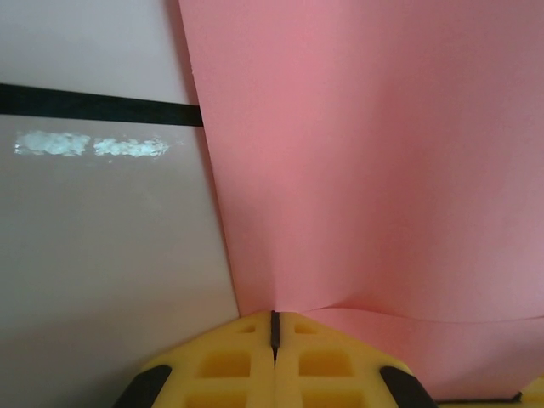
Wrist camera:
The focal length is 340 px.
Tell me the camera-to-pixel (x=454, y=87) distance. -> around 8.5 cm
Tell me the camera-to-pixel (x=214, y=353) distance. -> around 7.1 cm
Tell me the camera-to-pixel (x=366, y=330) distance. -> around 10.5 cm
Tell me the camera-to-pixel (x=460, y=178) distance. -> around 9.2 cm
